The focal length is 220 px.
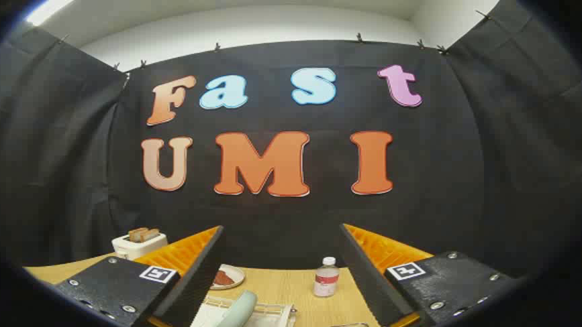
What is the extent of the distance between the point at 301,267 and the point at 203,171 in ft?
1.87

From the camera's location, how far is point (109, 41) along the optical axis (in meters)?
1.14

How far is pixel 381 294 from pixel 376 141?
773 mm

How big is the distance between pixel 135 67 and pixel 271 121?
1.13m

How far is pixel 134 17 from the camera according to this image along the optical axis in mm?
1037

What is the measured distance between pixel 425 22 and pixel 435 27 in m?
0.14

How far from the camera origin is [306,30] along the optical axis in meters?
1.10

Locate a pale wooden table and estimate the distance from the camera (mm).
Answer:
[282,289], 594 mm

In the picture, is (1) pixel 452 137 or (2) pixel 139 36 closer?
(1) pixel 452 137

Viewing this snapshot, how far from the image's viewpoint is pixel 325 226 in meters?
0.75

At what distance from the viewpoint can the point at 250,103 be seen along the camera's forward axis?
84.0cm

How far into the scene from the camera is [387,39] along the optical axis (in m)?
1.12

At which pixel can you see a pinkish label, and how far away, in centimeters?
(327,279), 46.1 centimeters

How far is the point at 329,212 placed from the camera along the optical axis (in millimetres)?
760

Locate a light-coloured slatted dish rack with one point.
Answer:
(269, 326)

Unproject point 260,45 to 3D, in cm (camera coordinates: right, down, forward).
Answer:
(-13.5, -63.1, 87.8)

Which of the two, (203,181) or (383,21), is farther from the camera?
(383,21)

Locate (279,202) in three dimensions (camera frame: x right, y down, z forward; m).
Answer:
(-0.040, 0.163, 0.781)

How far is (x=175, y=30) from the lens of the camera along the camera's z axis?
110.5cm

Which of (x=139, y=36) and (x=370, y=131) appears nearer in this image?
(x=370, y=131)
